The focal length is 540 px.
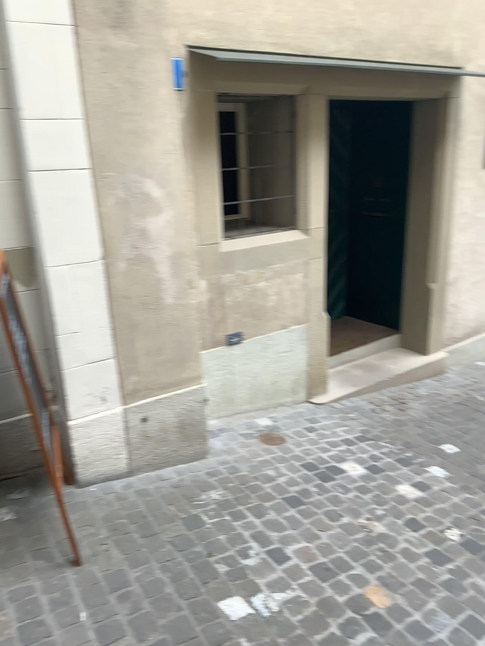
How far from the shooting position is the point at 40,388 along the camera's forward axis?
6.57ft

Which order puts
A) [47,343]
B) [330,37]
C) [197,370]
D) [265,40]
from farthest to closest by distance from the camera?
[330,37]
[265,40]
[197,370]
[47,343]

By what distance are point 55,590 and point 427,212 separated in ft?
12.8

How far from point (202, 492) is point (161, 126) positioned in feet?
5.81

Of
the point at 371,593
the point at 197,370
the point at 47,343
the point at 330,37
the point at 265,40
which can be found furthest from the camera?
the point at 330,37

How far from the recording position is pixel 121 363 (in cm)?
260

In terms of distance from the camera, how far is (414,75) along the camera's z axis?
366 centimetres

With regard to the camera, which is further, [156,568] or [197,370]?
[197,370]

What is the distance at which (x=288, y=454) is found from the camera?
10.3ft

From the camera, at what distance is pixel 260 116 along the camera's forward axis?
12.8 ft

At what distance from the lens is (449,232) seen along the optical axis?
450 centimetres

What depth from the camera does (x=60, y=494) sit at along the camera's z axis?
2.52 m

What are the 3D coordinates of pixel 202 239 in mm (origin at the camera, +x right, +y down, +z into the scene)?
(-226, -439, 3092)

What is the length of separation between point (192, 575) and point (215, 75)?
8.24ft

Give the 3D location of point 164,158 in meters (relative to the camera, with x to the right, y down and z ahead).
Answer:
(-0.36, -0.73, 2.50)

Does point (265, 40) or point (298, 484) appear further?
point (265, 40)

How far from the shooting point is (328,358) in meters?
4.45

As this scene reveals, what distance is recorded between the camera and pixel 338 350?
4.64 metres

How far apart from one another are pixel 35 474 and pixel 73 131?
163 centimetres

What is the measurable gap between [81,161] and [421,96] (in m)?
2.76

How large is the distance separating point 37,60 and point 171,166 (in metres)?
0.69

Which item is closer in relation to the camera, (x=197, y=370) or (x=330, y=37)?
(x=197, y=370)

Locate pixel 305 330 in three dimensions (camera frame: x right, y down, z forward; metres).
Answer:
(0.45, 0.10, 3.77)
